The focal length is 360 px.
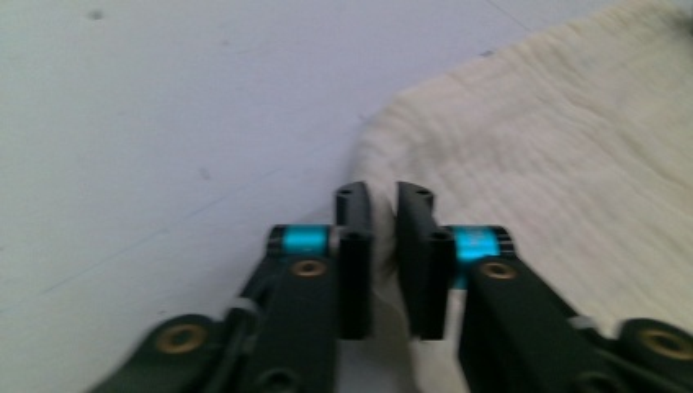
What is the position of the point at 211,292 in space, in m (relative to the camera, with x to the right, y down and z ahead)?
(-0.040, 0.028, 0.103)

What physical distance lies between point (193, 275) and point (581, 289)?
12.7cm

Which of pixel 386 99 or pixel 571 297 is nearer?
pixel 571 297

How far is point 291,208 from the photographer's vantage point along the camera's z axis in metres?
0.122

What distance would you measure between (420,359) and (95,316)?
3.47 inches

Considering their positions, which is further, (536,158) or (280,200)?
(536,158)

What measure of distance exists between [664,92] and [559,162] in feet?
0.323

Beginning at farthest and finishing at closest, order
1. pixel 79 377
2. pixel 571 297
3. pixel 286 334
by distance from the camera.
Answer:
pixel 571 297 > pixel 79 377 > pixel 286 334

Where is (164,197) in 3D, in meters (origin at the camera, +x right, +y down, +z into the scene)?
(-0.061, 0.000, 0.117)

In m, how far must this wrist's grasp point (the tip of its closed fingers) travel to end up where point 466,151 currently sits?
0.050

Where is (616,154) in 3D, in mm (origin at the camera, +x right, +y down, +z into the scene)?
(122, -19, 159)

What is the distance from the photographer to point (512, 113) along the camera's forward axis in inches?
6.31

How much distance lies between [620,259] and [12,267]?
19.7 centimetres

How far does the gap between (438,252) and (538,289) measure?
0.020 meters

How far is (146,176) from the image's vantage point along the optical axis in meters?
0.120

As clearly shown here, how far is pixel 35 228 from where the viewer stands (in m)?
0.106

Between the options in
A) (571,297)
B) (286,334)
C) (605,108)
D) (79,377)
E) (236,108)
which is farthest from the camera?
(605,108)

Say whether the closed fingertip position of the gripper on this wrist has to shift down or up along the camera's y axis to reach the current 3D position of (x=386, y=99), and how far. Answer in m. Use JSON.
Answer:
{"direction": "up", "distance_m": 0.050}

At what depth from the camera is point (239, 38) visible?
0.539ft

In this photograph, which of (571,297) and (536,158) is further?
(536,158)

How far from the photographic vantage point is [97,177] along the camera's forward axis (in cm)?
11.8

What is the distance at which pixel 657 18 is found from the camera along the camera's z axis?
0.739 feet

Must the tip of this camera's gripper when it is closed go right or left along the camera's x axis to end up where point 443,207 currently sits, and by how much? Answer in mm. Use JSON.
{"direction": "right", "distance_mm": 22}

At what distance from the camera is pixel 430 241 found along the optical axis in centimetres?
7.5

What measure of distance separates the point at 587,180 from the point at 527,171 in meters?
0.027

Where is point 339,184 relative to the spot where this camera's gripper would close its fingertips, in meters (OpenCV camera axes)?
(-0.012, -0.012, 0.015)

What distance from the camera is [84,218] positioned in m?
0.110
